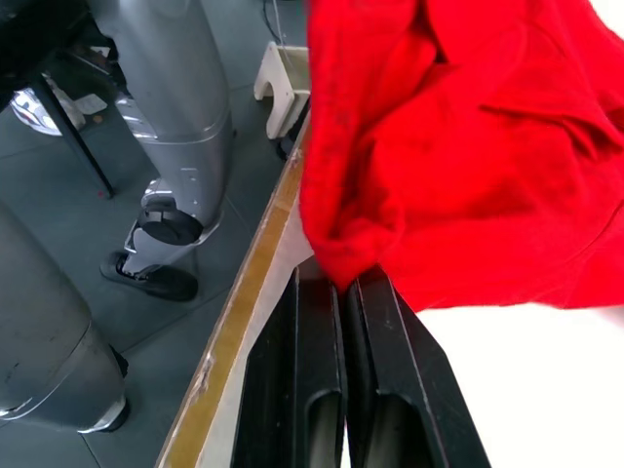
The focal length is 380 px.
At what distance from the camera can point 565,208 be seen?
0.502ft

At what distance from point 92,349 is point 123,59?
0.235m

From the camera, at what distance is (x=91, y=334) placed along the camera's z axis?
30.9cm

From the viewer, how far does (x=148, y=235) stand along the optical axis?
575mm

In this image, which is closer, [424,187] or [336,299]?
[336,299]

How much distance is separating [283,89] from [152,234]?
617 mm

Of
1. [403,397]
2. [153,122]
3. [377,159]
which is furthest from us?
[153,122]

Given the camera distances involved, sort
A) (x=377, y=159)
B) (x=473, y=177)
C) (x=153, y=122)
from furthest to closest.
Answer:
(x=153, y=122), (x=473, y=177), (x=377, y=159)

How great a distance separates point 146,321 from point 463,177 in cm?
82.5

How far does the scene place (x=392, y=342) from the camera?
64 mm

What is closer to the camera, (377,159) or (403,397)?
(403,397)

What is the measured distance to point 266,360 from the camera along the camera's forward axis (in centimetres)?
6.3

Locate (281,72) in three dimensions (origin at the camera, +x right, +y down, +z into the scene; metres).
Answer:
(-0.085, -0.420, 1.019)

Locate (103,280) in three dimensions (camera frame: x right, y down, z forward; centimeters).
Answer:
(-45.6, 10.9, 82.8)

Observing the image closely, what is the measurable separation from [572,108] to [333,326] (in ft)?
0.571

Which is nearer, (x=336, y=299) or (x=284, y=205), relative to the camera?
(x=336, y=299)

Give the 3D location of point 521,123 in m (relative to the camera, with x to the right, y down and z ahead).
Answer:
(0.093, -0.048, 0.170)

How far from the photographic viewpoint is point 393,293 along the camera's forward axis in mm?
72

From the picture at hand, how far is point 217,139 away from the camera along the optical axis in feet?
1.382

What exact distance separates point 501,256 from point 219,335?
0.114 m

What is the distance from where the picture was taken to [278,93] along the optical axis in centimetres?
104.7

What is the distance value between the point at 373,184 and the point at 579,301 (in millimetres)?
130

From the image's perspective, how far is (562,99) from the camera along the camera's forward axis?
17.5 cm
